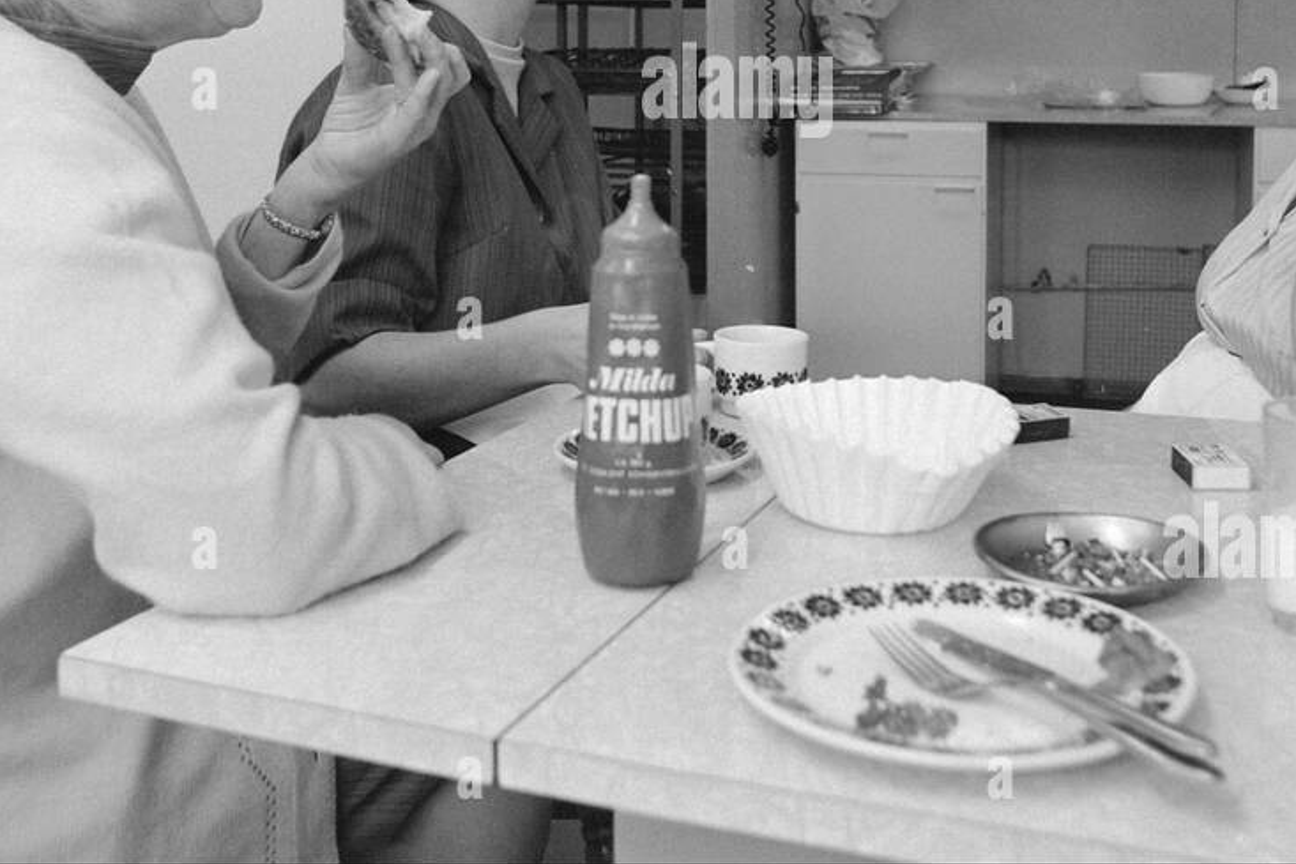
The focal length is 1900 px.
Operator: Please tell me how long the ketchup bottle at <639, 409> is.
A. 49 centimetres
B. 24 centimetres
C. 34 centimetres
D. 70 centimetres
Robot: B.
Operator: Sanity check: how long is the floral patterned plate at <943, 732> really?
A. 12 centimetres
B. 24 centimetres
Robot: B.
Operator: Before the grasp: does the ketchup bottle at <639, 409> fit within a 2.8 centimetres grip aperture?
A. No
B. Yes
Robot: A.
